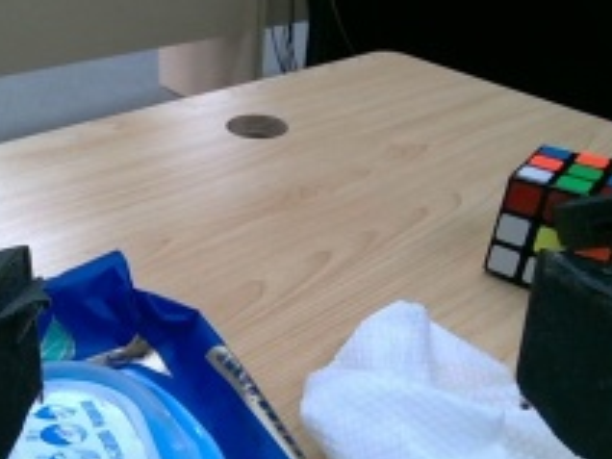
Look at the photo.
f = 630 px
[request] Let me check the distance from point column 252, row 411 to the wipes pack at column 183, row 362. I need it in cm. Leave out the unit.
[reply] 4.6
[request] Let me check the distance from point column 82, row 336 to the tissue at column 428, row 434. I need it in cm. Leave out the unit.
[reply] 14.2
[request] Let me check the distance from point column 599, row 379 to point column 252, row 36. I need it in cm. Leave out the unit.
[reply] 200.7
